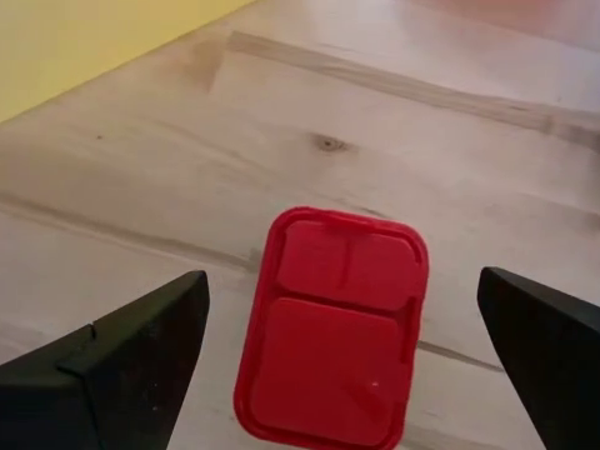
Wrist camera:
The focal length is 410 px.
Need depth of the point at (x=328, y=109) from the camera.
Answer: 21.0cm
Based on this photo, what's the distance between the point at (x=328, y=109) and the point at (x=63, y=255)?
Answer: 15.0cm
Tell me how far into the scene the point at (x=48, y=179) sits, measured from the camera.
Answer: 20.9cm
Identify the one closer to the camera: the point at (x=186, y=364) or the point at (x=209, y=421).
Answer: the point at (x=186, y=364)
